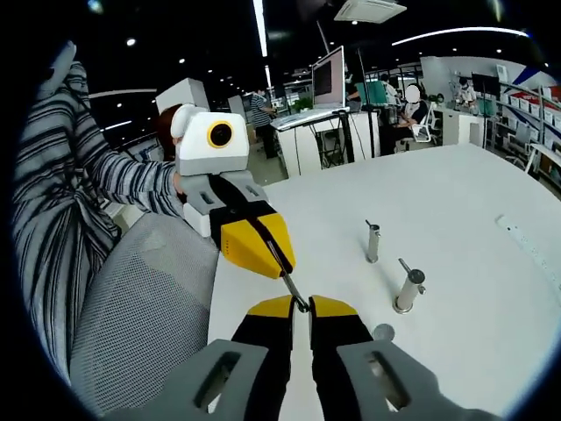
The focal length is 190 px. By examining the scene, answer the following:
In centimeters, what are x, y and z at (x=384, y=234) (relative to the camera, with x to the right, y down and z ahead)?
(15.8, 3.5, 28.9)

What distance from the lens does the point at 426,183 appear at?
1.250 feet

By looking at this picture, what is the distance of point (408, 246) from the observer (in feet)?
0.83

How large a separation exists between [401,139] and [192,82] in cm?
398.6

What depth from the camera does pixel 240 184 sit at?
0.18 metres

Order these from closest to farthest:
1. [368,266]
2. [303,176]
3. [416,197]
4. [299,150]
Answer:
[368,266]
[416,197]
[303,176]
[299,150]

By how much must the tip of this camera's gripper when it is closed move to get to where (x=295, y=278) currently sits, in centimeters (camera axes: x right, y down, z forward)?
(0.1, 3.3, 13.7)

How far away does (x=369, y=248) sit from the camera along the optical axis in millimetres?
242

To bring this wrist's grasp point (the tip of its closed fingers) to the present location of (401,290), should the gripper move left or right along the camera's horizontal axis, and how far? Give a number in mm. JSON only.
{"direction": "right", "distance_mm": 118}

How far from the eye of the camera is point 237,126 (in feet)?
0.53

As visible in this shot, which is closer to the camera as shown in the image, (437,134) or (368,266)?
(368,266)

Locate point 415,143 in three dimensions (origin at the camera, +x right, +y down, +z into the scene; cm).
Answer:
(167.1, -96.5, 198.2)

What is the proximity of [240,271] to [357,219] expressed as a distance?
0.763ft

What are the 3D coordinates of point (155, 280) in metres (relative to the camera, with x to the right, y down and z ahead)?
(-0.215, 0.104, 0.220)

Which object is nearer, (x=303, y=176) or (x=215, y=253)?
(x=215, y=253)

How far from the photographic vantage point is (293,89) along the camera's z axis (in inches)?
152.70

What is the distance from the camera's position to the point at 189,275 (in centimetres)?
27.8

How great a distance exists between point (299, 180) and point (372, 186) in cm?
21.6

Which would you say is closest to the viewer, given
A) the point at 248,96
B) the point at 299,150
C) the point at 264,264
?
the point at 264,264

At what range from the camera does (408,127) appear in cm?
178.5

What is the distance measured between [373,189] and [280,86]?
4673 millimetres

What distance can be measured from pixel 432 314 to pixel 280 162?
3277mm

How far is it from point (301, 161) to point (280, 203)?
5.671 feet

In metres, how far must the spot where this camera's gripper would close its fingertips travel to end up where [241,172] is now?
0.14

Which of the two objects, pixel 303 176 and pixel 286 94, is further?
pixel 286 94

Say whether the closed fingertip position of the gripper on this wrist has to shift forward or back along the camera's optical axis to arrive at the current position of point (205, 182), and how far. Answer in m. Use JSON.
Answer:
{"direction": "forward", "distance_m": 0.033}

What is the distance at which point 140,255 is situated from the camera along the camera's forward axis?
8.70 inches
